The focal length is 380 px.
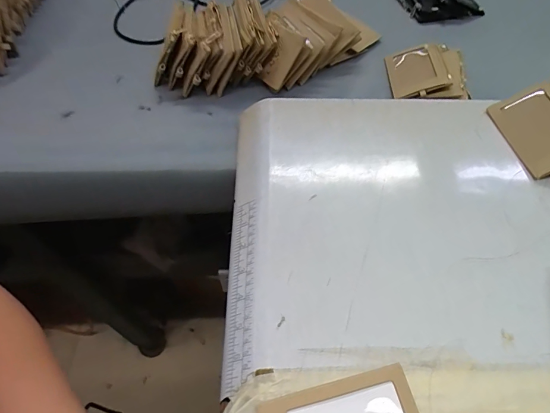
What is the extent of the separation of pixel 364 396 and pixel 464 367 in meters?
0.083

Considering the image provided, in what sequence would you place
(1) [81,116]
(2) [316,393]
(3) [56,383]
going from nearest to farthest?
(2) [316,393] < (3) [56,383] < (1) [81,116]

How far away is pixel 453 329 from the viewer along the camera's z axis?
295 millimetres

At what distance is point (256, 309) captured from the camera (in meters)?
0.317

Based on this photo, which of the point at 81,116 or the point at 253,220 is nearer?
the point at 253,220

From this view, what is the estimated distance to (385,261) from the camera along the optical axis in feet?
1.090

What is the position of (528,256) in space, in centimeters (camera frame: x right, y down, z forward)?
(23.2, 4.6, 32.6)

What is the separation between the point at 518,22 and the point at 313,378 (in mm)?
703

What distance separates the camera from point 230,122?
0.487 metres

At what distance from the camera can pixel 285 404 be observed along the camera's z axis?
264mm

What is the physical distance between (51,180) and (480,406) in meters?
0.471

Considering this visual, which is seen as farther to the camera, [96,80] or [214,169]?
[96,80]

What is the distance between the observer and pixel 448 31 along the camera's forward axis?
2.070 ft

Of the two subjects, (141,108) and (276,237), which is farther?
(141,108)

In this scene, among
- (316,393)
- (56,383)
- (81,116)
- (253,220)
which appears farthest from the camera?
(81,116)

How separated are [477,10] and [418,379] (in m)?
0.633

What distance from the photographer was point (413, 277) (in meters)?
0.324

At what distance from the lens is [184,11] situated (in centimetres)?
56.4

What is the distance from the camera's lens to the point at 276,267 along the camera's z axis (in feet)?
1.107

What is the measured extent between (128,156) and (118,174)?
23 millimetres

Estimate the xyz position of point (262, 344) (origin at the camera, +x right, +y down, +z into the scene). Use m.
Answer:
(-0.009, 0.109, 0.297)

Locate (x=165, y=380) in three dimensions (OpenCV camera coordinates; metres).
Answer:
(-0.285, 0.462, 1.021)

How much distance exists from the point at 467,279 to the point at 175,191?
1.098ft
